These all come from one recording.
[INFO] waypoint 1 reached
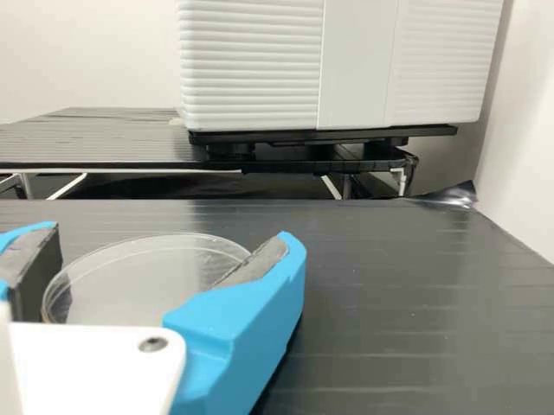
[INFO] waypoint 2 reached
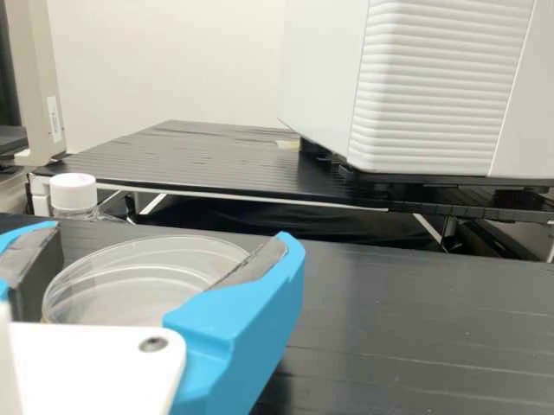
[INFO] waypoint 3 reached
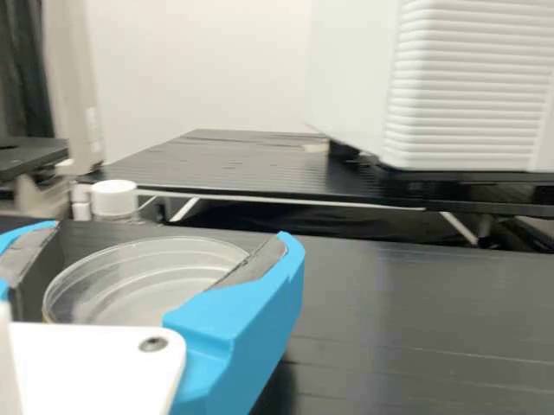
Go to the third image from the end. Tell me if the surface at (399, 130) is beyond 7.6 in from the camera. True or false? true
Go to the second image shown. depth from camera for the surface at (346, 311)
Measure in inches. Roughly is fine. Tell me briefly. Close to 8 in.
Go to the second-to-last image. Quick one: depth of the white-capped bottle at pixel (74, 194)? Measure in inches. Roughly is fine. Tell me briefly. Looks like 14 in.
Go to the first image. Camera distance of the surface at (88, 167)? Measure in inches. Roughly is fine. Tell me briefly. I'd estimate 17 in.
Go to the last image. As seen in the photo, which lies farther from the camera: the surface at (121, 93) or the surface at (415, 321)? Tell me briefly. The surface at (121, 93) sits farther back.
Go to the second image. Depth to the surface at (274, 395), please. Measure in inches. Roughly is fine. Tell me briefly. 6 in from the camera.
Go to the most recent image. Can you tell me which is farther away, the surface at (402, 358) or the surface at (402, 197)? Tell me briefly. That's the surface at (402, 197).
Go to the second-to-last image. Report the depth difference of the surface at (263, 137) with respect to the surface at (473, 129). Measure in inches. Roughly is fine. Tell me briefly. by 18 in
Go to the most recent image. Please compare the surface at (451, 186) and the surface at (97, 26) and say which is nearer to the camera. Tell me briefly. Should be the surface at (451, 186).
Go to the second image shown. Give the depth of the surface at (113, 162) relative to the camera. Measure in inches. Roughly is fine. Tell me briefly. Roughly 20 in.
